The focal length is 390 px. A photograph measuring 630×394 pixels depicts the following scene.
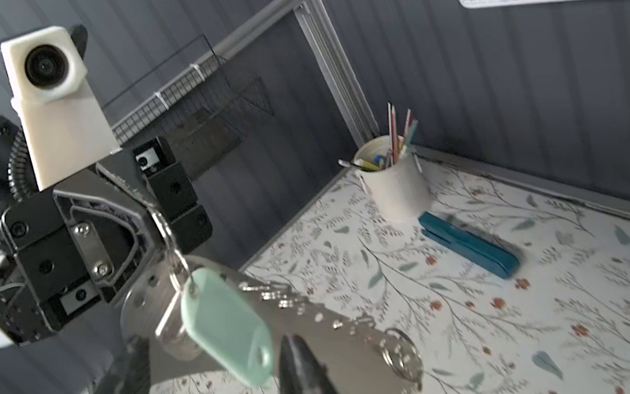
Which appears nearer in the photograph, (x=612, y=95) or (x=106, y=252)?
(x=106, y=252)

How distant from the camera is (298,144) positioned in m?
0.927

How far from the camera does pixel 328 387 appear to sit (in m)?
0.084

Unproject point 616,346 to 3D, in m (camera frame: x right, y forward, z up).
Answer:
(0.307, 0.546, -0.140)

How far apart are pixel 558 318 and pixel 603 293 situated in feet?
0.187

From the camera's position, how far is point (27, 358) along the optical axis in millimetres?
693

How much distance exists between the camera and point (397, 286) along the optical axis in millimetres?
695

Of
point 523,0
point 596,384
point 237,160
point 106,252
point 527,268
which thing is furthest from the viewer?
point 237,160

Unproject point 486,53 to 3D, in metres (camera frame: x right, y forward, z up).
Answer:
(0.248, 0.650, 0.207)

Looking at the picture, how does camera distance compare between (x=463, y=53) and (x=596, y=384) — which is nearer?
(x=596, y=384)

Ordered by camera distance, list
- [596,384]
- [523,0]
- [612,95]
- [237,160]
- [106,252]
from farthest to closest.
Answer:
[237,160] → [612,95] → [596,384] → [523,0] → [106,252]

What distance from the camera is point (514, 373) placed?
0.560 metres

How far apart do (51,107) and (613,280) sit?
25.31 inches

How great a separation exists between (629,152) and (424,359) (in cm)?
36.3

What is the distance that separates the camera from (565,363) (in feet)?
1.807

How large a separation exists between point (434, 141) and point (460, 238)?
11.12 inches

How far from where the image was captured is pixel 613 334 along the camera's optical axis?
555mm

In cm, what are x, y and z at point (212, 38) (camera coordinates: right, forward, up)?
(-20.2, 72.5, 29.4)

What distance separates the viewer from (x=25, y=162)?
0.740 feet

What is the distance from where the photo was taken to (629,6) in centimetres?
48.8

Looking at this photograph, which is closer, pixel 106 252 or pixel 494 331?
pixel 106 252

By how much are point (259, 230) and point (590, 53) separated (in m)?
0.630
